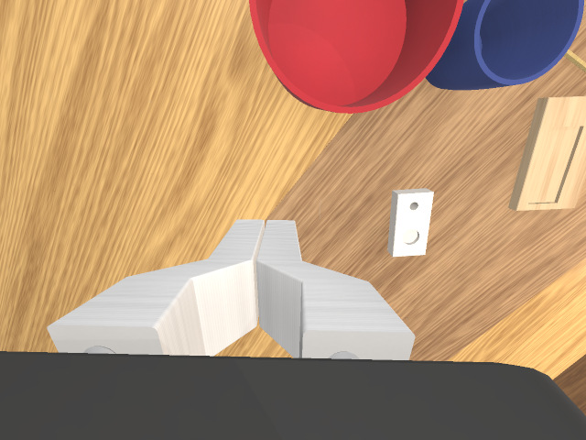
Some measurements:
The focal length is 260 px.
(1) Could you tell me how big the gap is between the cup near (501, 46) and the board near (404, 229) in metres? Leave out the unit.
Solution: 0.08
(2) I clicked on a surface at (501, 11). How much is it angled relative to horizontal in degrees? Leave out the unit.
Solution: 85
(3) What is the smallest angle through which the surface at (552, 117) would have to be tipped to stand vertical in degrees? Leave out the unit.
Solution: 90
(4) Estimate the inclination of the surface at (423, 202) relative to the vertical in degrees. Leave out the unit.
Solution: 90
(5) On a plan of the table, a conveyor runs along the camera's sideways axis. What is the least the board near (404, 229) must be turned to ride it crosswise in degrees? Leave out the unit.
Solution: 0
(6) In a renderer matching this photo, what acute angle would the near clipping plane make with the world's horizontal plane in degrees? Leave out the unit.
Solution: 21
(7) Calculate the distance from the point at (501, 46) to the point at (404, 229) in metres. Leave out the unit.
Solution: 0.15
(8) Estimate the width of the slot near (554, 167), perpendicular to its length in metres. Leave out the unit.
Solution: 0.03
